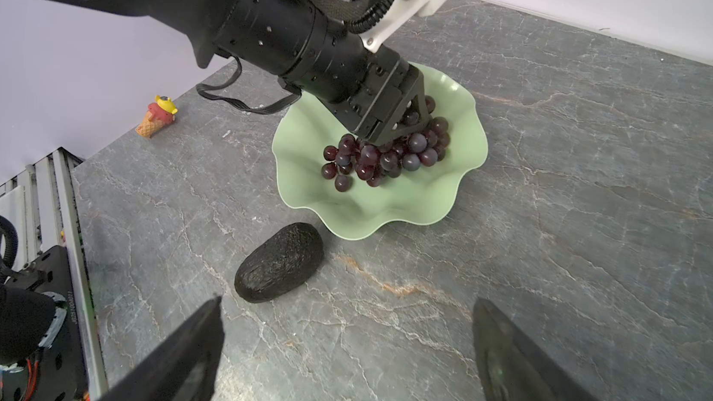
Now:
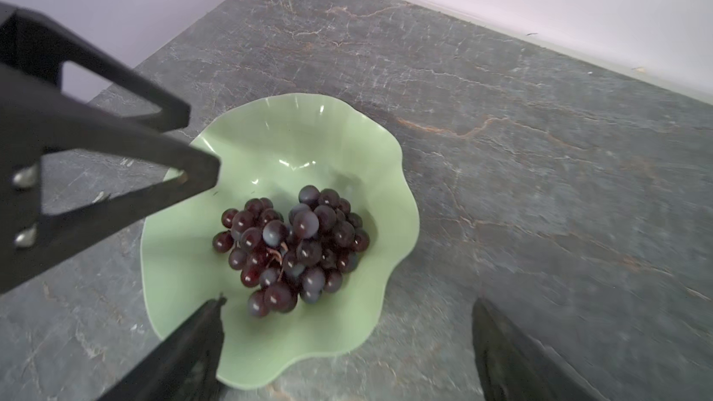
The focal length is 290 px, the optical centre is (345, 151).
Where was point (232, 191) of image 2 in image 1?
[330, 133]
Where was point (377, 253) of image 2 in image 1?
[449, 171]
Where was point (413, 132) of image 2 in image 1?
[482, 100]
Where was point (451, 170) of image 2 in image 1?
[516, 131]
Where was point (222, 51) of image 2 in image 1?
hidden
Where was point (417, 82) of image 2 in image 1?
[488, 63]
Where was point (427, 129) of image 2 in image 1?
[495, 99]
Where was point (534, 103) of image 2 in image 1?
[600, 83]
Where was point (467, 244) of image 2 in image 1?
[528, 186]
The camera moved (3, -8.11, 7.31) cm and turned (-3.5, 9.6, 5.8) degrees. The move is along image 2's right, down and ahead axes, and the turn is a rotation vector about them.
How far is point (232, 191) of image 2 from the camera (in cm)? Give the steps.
Match in image 1: (330, 133)
Lens distortion: small
With the camera's turn undone = (330, 133) rotated by (3.5, -9.6, -5.8) degrees = (277, 119)
Parallax in y = 119 - 191 = -72 px
Pixels from centre = 119 - 151 = -32 px
Depth = (focal length * move down - pixels from centre * move ahead) / parallax = (290 * (-8.11) - (-32) * 7.31) / (-72) = (-2351.9 - (-233.92)) / (-72) = -2117.98 / (-72) = 29.4 cm
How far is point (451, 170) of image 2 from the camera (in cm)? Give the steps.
Match in image 1: (516, 131)
Lens distortion: small
With the camera's turn undone = (516, 131) rotated by (3.5, -9.6, -5.8) degrees = (453, 102)
Parallax in y = 102 - 170 = -68 px
Pixels from centre = 102 - 151 = -49 px
Depth = (focal length * move down - pixels from centre * move ahead) / parallax = (290 * (-8.11) - (-49) * 7.31) / (-68) = (-2351.9 - (-358.19)) / (-68) = -1993.71 / (-68) = 29.3 cm
